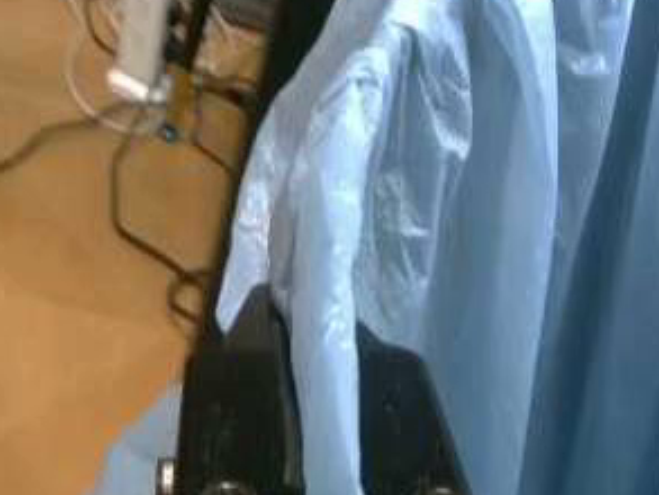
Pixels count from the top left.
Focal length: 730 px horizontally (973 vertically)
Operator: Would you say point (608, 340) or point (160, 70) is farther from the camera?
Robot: point (160, 70)
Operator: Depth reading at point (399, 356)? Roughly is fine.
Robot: 115 mm
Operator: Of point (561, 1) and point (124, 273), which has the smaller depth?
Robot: point (561, 1)
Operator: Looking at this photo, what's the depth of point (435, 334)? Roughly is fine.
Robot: 153 mm
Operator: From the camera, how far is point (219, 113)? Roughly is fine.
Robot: 1250 mm
